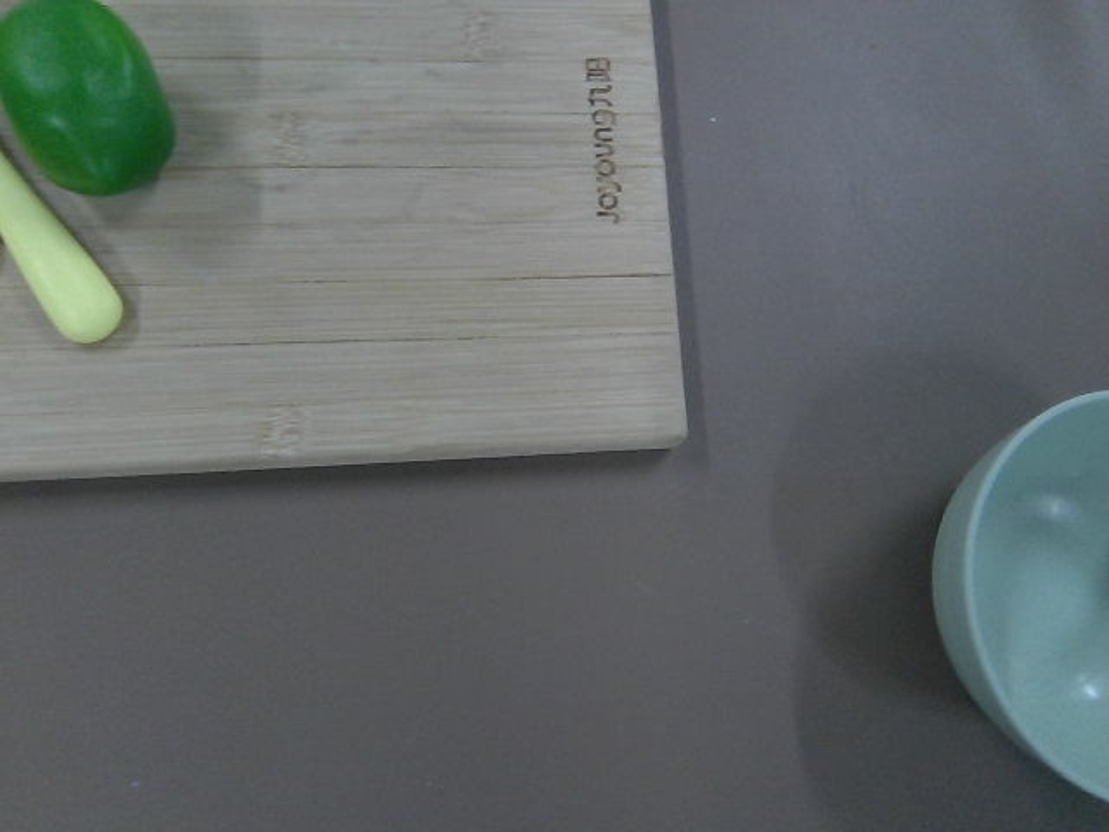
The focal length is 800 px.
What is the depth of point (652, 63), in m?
0.324
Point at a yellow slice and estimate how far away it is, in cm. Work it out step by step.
Location: (59, 278)
Edges: (20, 271), (69, 232)
Apparent size = sqrt((69 - 20)**2 + (271 - 232)**2) = 63 px
Physical size ~ 2.0 cm
Depth = focal length * physical size / apparent size = 800 * 2.0 / 63 = 25.4 cm
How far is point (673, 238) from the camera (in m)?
0.327
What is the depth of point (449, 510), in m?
0.294
